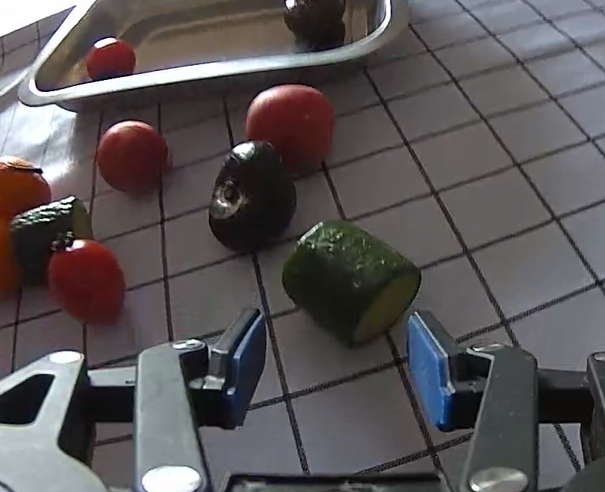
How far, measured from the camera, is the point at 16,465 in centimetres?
5.9

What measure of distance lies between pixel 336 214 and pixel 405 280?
69mm

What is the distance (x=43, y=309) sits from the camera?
0.241 m

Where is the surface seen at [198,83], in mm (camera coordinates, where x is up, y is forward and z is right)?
(91, 302, -60)

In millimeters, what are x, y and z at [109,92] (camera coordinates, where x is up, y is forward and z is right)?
(83, 288, -108)

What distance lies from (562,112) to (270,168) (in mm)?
147

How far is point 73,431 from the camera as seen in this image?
0.243 feet

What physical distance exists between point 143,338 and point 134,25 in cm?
28.5

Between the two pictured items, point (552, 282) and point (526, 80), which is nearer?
point (552, 282)

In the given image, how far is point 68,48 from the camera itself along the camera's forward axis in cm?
36.0

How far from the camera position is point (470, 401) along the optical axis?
9.1cm

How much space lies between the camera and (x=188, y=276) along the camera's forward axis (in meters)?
0.235

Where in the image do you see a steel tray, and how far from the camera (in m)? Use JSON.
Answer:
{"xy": [392, 23], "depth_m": 0.269}

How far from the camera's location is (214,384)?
0.321ft

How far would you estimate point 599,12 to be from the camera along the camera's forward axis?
29.3 centimetres

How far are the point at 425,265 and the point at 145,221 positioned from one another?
13.4 centimetres

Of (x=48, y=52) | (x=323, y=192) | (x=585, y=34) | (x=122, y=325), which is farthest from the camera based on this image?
(x=48, y=52)

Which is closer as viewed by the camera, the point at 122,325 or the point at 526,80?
the point at 122,325
